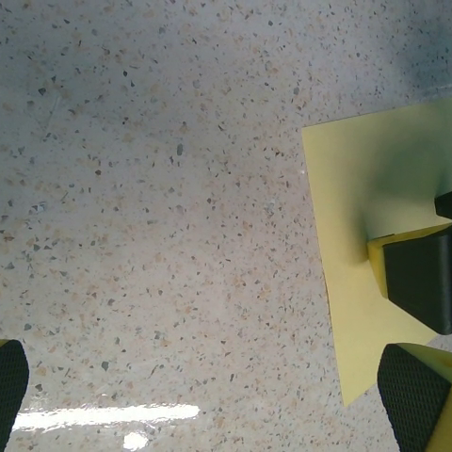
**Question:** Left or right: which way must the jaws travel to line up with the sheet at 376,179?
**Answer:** right

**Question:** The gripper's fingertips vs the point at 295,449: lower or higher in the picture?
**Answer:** The gripper's fingertips are higher in the picture.

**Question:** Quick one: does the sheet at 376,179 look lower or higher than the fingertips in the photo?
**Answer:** In the photo, the sheet at 376,179 appears higher than the fingertips.

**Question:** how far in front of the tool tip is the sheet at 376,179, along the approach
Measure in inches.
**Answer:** About 6.9 inches along the axis.

